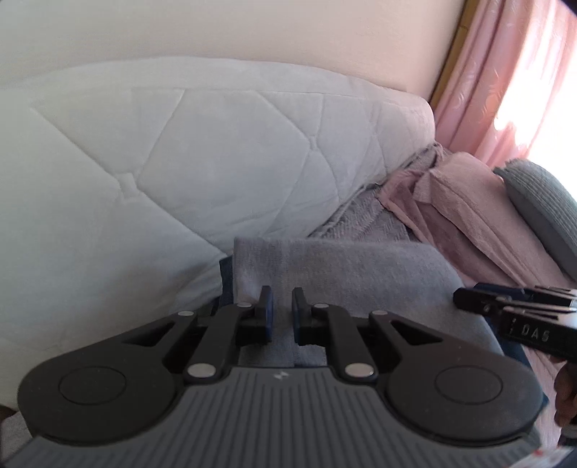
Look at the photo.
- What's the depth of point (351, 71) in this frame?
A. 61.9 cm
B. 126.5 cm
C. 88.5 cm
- A. 61.9 cm
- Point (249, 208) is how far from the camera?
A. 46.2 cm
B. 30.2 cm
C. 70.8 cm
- B. 30.2 cm
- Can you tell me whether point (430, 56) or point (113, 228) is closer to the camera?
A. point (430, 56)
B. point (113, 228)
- B. point (113, 228)
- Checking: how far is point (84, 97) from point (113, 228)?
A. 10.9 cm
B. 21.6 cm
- A. 10.9 cm
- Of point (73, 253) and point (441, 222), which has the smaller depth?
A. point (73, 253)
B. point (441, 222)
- A. point (73, 253)
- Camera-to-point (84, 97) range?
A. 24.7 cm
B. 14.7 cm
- B. 14.7 cm
